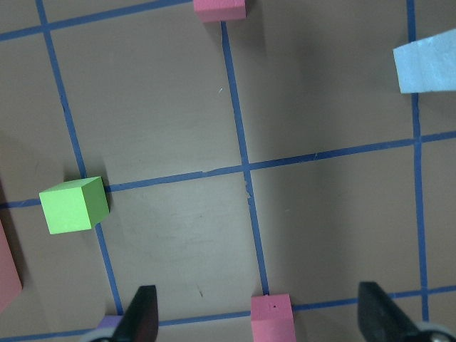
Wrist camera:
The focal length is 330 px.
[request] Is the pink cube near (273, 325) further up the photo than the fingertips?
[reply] No
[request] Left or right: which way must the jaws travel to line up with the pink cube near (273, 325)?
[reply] Right
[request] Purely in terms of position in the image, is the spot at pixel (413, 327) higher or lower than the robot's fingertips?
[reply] Lower
